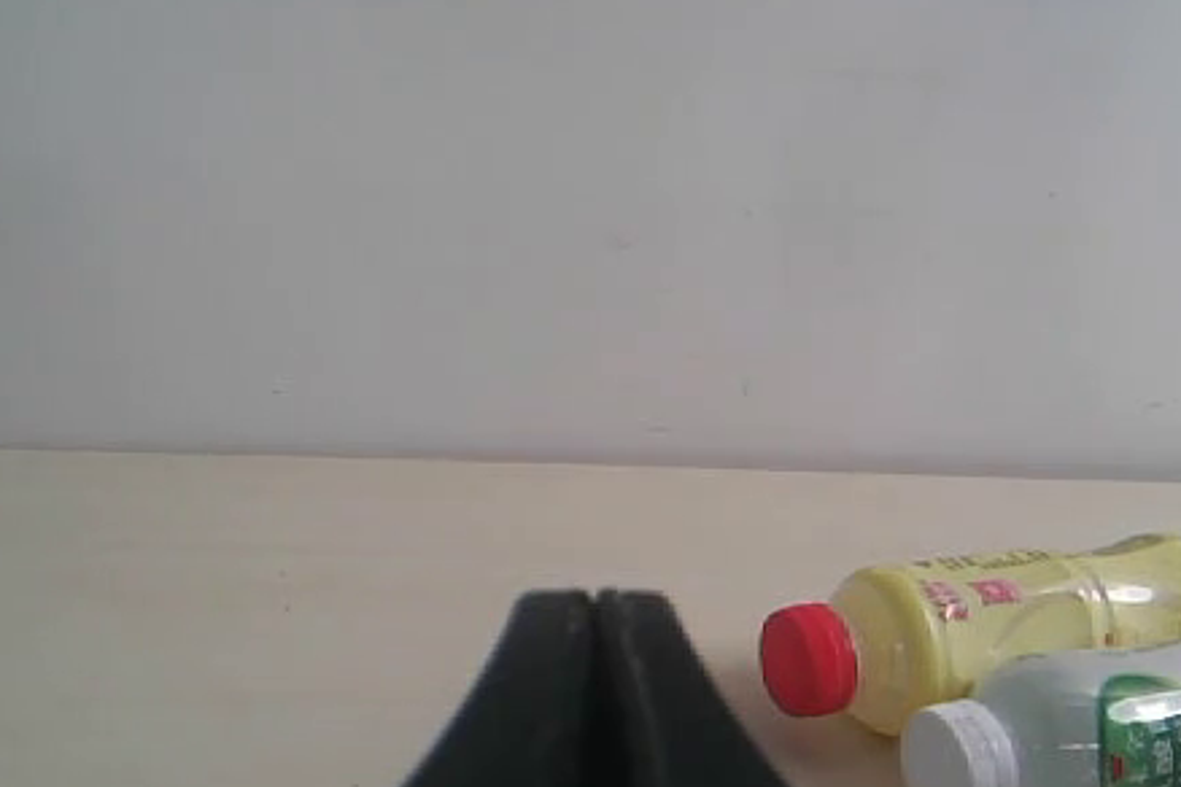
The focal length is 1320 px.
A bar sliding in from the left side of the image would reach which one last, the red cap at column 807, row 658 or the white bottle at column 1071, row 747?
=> The white bottle
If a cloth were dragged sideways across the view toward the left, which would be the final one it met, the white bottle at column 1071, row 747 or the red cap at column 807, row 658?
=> The red cap
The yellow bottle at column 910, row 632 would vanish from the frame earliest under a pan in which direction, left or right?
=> Left
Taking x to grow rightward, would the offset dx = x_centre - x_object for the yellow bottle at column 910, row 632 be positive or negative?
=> Negative
